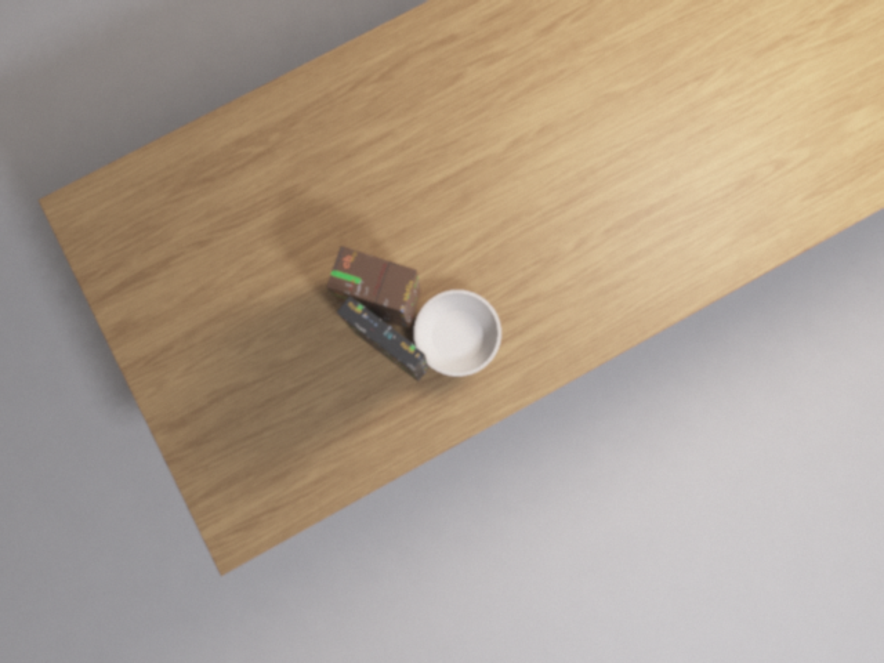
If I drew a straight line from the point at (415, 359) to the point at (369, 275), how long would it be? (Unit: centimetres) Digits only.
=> 15.0
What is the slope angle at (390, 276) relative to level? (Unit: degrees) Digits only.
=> 0
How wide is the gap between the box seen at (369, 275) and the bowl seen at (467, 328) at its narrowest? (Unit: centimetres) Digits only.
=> 1.1
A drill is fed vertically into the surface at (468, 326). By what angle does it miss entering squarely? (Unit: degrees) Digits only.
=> 0
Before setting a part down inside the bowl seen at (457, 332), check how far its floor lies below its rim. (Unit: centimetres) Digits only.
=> 3.7
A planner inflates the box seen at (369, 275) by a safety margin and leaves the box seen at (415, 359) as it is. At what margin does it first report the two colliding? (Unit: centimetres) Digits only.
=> 0.8
